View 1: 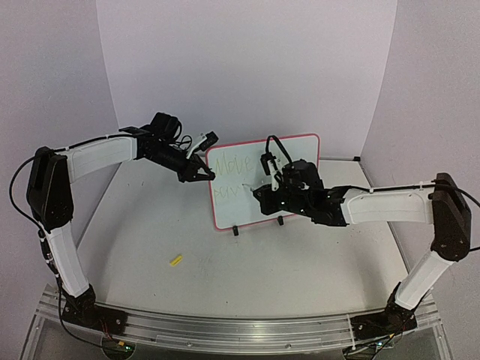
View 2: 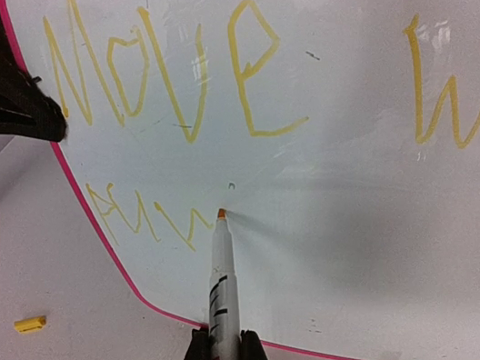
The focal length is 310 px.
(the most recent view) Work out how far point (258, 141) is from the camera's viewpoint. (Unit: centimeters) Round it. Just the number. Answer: 12
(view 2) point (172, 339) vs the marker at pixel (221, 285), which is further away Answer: point (172, 339)
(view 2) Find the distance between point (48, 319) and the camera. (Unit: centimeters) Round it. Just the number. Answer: 28
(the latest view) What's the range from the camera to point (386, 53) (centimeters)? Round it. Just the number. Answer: 8
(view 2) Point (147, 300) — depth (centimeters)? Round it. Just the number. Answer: 25
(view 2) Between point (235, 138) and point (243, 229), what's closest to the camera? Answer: point (235, 138)
